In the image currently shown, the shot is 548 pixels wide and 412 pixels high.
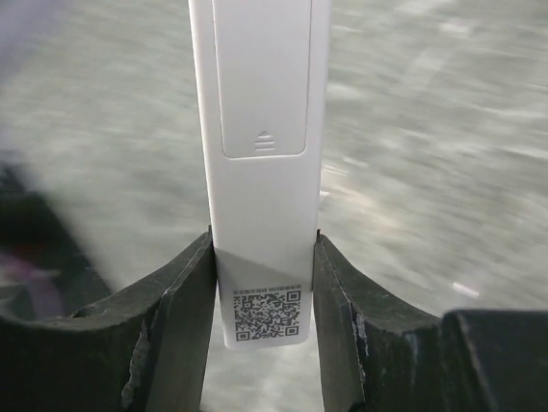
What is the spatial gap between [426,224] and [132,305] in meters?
0.284

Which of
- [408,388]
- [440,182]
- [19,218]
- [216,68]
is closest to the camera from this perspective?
[408,388]

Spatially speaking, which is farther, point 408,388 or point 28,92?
point 28,92

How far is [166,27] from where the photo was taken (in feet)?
1.550

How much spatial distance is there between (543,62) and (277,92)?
1.081ft

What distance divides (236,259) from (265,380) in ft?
0.772

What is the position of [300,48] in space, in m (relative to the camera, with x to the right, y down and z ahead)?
(0.007, -0.041, 0.098)

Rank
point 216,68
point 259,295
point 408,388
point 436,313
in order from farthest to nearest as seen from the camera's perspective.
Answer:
point 436,313 → point 259,295 → point 216,68 → point 408,388

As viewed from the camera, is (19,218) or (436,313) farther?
(19,218)

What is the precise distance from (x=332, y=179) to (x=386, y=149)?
0.184 ft

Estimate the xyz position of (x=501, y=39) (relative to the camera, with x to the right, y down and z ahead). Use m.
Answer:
(0.206, -0.151, 0.334)

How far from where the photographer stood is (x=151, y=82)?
0.455 m

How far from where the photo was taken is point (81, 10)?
1.758 feet

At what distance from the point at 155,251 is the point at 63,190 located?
0.161 m

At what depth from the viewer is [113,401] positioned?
6.0cm

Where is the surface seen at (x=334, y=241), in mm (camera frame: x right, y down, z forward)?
(54, 31, 337)

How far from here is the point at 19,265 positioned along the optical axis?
439 millimetres

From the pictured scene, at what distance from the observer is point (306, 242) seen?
130 millimetres

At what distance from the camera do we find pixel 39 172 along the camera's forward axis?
478 millimetres

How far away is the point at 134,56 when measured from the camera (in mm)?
477

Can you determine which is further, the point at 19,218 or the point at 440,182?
the point at 19,218

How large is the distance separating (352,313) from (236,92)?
0.064 metres

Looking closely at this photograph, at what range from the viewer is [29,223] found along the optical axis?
1.456ft
